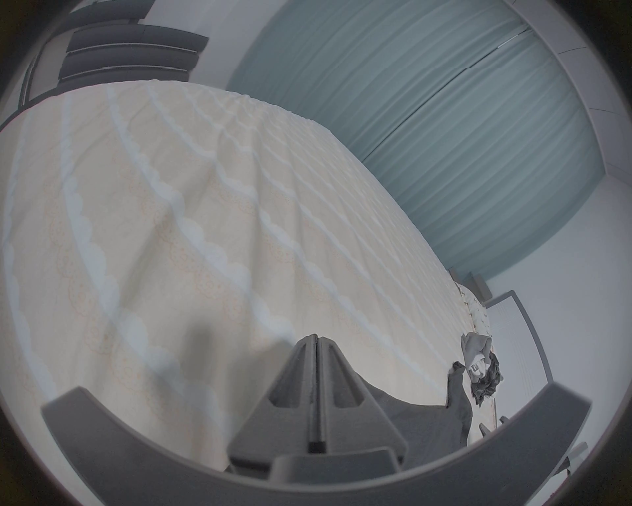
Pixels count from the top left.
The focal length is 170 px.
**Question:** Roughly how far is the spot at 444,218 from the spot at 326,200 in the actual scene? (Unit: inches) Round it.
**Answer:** 57

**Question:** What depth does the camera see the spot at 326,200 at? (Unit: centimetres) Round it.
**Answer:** 32

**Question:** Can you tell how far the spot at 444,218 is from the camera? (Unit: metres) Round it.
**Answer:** 1.24

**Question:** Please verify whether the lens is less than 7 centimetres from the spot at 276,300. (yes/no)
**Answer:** no

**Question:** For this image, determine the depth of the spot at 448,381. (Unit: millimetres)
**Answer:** 266

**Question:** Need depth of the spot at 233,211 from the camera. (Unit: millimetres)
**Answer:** 155

